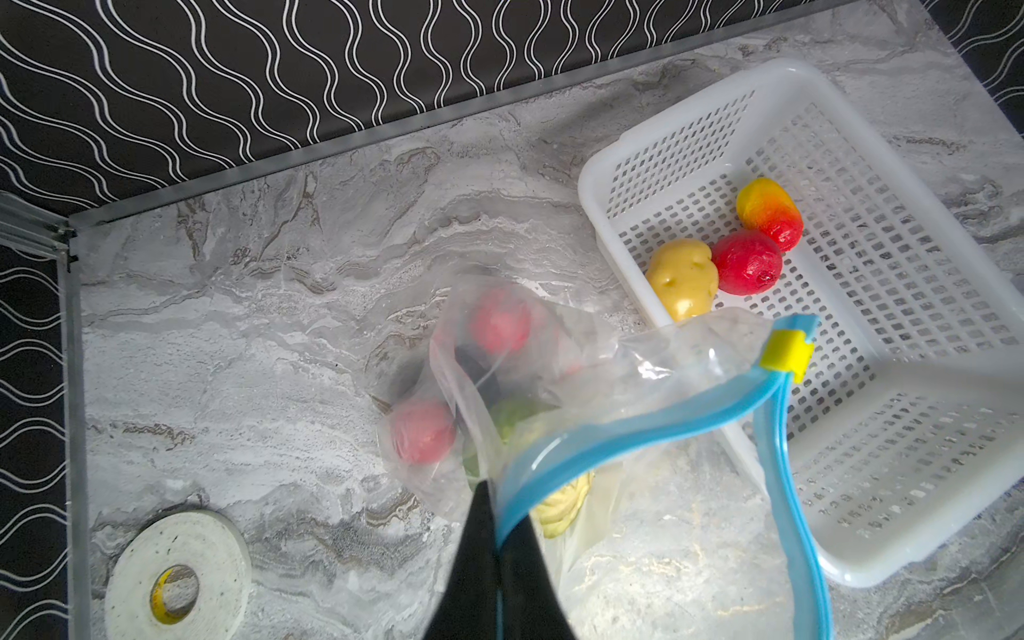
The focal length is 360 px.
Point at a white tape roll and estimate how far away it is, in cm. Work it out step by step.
Pixel: (193, 538)
Endpoints: (112, 575), (250, 575)
Apparent span = 250 − 112 = 138 px
True span ≈ 11.8 cm
Distance = focal length × true span ÷ apparent span = 360 × 11.8 ÷ 138 = 30.8 cm
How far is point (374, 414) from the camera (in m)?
0.359
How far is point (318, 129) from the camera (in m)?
0.443
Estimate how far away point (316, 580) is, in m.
0.324
